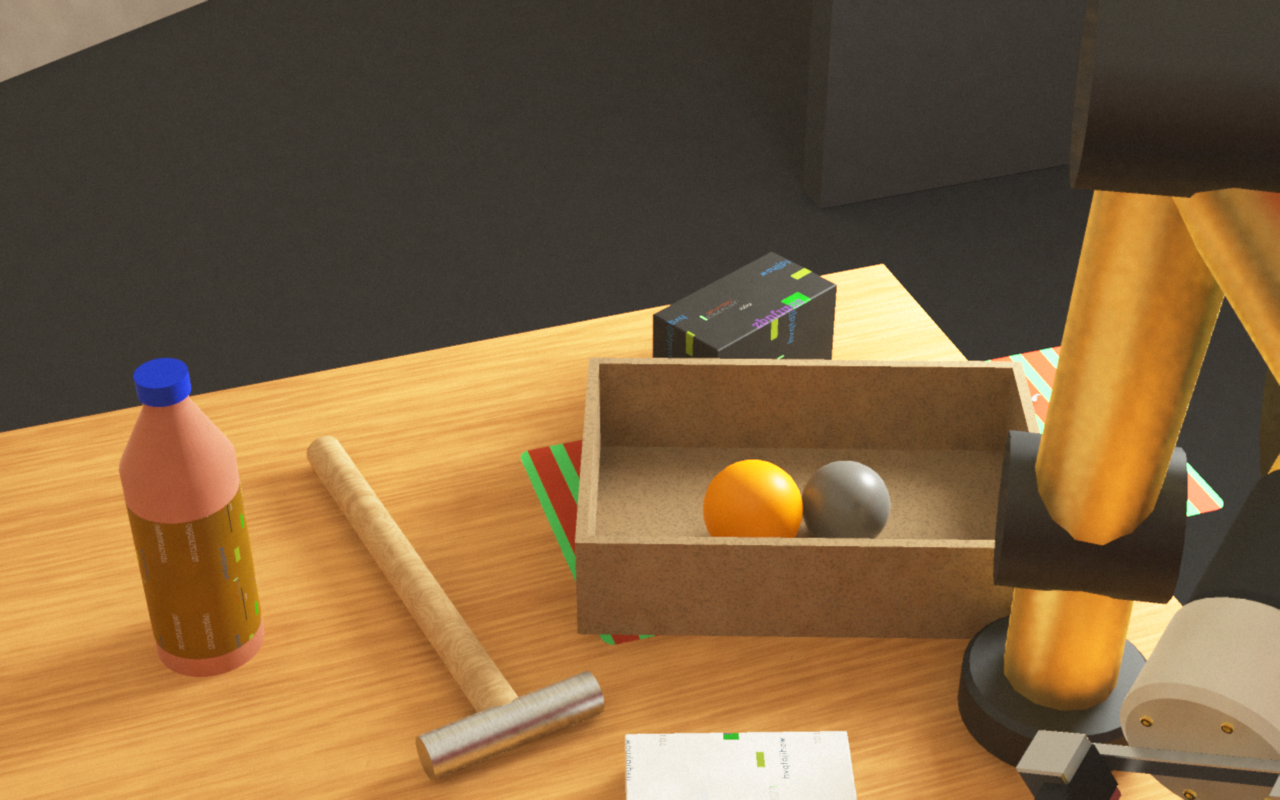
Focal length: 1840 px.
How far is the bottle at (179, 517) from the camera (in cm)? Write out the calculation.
Actual size ~ 6.5 cm
Endpoints: (130, 526), (243, 507)
Size in pixels = sqrt((243 - 130)**2 + (526 - 507)**2) = 115 px
Distance from the camera = focal length * actual size / size in pixels = 1840 * 6.5 / 115 = 104.0 cm
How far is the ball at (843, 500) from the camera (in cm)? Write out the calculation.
Actual size ~ 5.6 cm
Endpoints: (802, 500), (889, 500)
Size in pixels = 889 - 802 = 87 px
Distance from the camera = focal length * actual size / size in pixels = 1840 * 5.6 / 87 = 118.4 cm
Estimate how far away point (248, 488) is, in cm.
128.2
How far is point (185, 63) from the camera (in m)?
3.78
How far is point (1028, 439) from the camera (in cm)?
100.3
